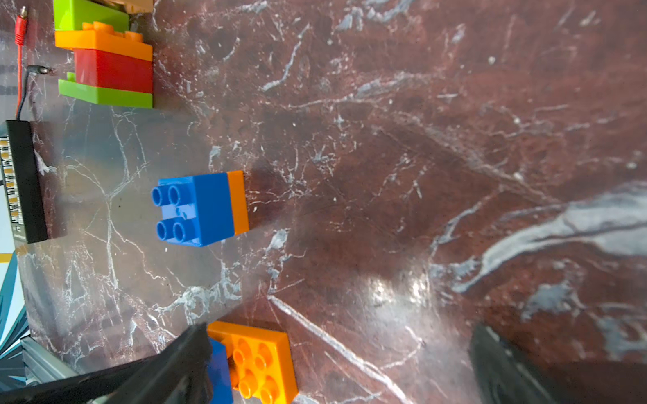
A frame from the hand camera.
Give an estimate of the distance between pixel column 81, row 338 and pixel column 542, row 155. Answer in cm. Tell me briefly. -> I get 47.7 centimeters.
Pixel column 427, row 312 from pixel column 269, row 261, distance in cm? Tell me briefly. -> I'd say 8.4 centimeters.
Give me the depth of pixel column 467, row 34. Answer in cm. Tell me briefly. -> It's about 8.4 centimeters away.
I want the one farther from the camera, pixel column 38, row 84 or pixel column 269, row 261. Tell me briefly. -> Probably pixel column 38, row 84.
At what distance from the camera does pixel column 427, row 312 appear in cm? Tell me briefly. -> Roughly 10.8 centimeters from the viewpoint.
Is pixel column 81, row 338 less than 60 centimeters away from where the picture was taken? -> Yes
